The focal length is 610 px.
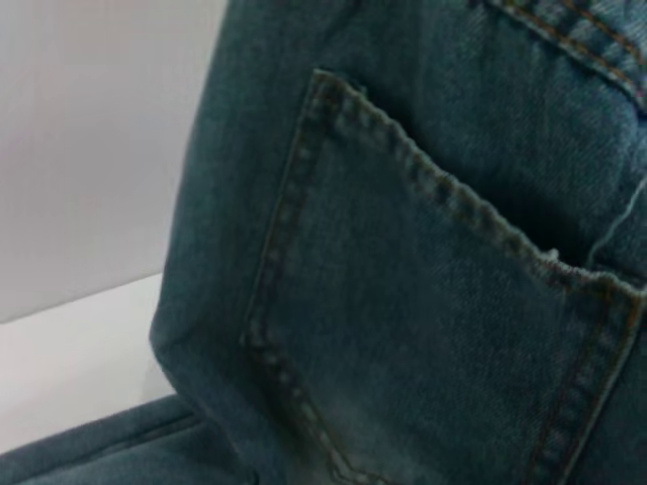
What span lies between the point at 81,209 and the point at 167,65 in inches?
3.45

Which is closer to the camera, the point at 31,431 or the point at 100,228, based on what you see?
the point at 31,431

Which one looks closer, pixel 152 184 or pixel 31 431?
pixel 31 431

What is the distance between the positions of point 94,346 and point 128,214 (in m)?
0.076

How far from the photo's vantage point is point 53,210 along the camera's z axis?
1.034 feet

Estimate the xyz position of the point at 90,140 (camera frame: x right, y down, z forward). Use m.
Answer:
(-0.113, -0.052, 0.310)

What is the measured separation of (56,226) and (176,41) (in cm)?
11.3

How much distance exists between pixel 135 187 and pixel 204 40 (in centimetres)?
8.7

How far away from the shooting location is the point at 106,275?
35.4 cm

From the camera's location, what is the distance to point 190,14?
309 millimetres

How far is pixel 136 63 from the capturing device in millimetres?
304

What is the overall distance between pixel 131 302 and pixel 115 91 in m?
0.113

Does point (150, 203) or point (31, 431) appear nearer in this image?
point (31, 431)

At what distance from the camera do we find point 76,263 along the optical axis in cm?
33.8

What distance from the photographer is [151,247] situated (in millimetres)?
365

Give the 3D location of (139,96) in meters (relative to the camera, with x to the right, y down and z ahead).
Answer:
(-0.090, -0.075, 0.314)

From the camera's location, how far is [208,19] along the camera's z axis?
1.040ft

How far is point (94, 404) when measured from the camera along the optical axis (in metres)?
0.275

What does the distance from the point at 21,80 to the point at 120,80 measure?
46mm

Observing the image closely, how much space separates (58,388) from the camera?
283 mm

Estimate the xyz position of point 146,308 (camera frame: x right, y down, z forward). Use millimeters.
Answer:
(-93, 35, 337)
